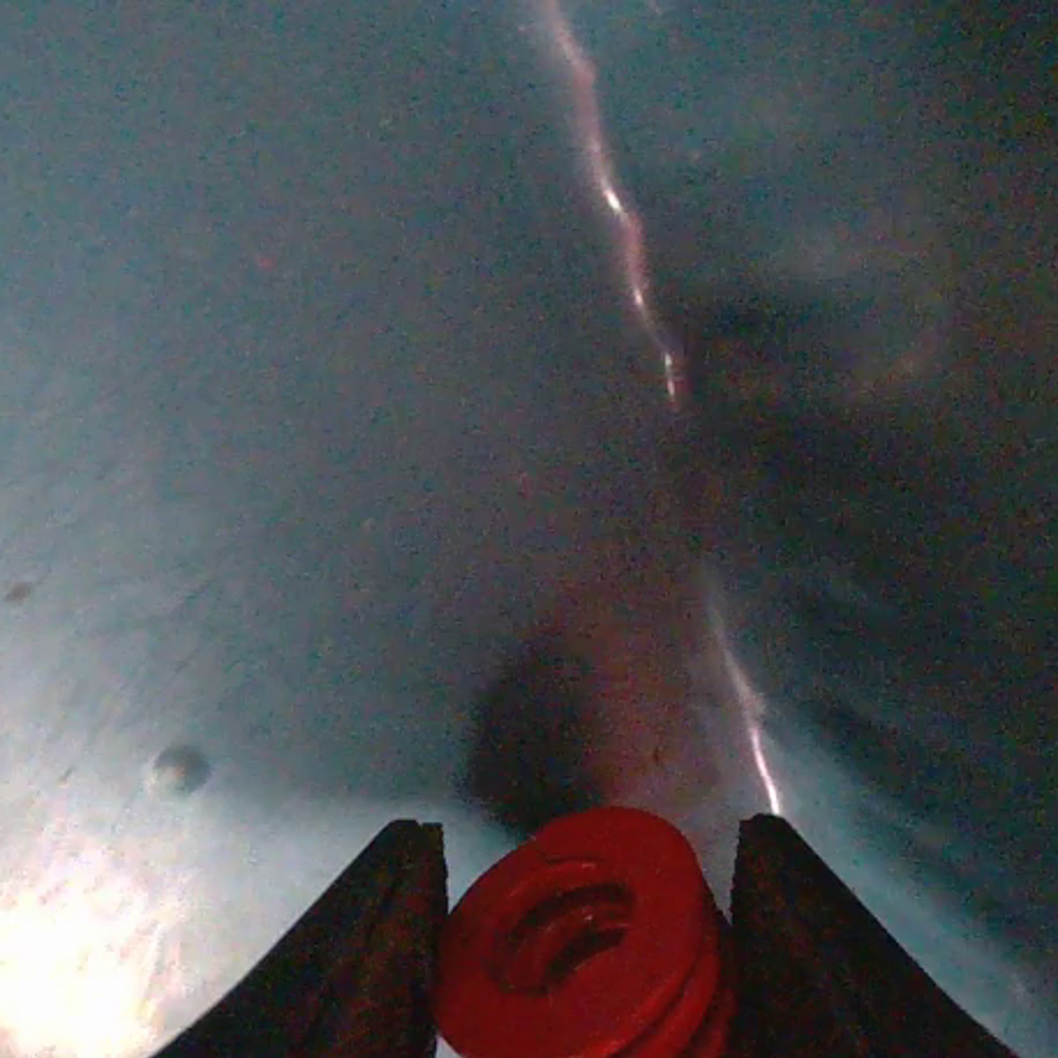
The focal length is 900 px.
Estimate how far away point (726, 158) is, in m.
0.081
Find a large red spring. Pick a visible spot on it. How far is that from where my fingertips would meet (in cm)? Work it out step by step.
Where the fingertips would meet: at (592, 859), depth ≈ 9.6 cm
Large red spring: at (641, 948), depth ≈ 7.8 cm
Ahead = object depth − fingertip depth = 7.8 − 9.6 = -1.8 cm
Right of the fingertips ≈ 0.4 cm
Down from the fingertips ≈ 0.2 cm
Total distance = √(ahead² + right² + down²) = √((-1.8)² + 0.4² + 0.2²) = 1.9 cm
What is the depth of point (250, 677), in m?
0.097
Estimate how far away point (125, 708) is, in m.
0.093
